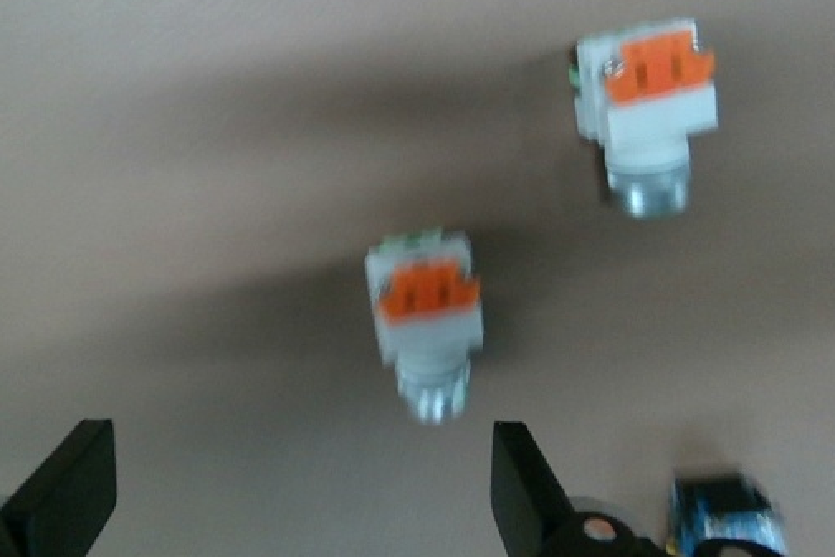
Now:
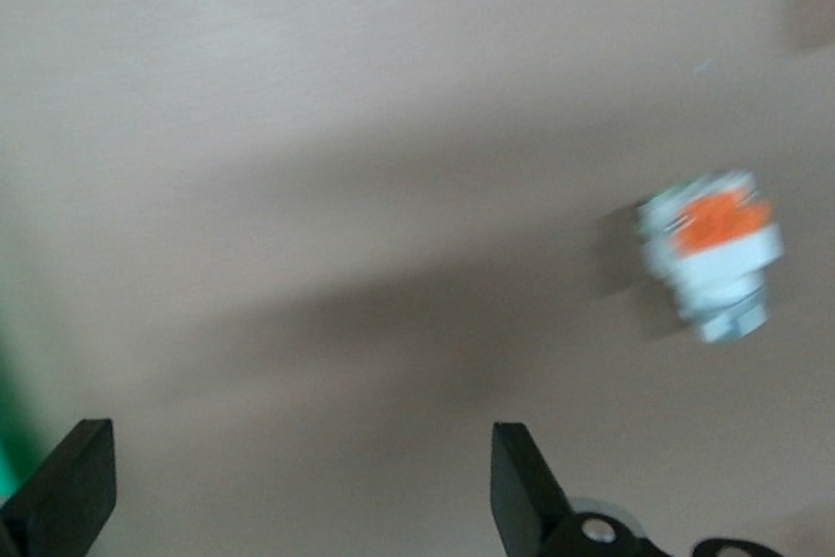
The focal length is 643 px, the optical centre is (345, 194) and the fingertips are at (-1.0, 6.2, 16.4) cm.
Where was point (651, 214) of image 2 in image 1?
[582, 58]
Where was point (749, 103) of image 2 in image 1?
out of view
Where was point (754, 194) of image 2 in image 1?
[697, 46]
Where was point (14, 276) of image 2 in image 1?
out of view
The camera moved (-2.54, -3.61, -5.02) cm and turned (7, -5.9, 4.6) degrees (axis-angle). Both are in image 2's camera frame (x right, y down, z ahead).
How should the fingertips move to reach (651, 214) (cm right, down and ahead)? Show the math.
Same point in image 1: (582, 58)
Lens distortion: small
Corrected for the turn = (582, 58) rotated by (-7, 5.9, -4.6) degrees = (646, 113)
Parallax in y = 113 - 214 = -101 px
Pixels from centre = 113 - 194 = -81 px
Depth = (focal length * move down - pixels from centre * move ahead) / parallax = (643 * (-3.61) - (-81) * (-5.02)) / (-101) = (-2321.23 - 406.62) / (-101) = -2727.85 / (-101) = 27.0 cm
Right of the camera = (x - centre x) * depth / focal length = (651 - 345) * 27.0 / 643 = 12.8 cm
Down from the camera = (y - centre y) * depth / focal length = (214 - 194) * 27.0 / 643 = 0.8 cm
Offset = (right, down, depth) - fingertips = (12.8, 0.8, 27.0) - (-1.0, 6.2, 16.4) = (13.8, -5.4, 10.6) cm
Between the fingers? no
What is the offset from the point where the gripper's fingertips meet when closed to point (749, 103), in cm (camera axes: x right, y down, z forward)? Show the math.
Same point in image 1: out of view, so can't triangulate
Depth by eye: about 26.9 cm
Right of the camera: about 17.1 cm
Down from the camera: about -3.8 cm
Offset = (right, down, depth) - fingertips = (17.1, -3.8, 26.9) - (-1.0, 6.2, 16.4) = (18.1, -10.0, 10.5) cm
Between the fingers? no
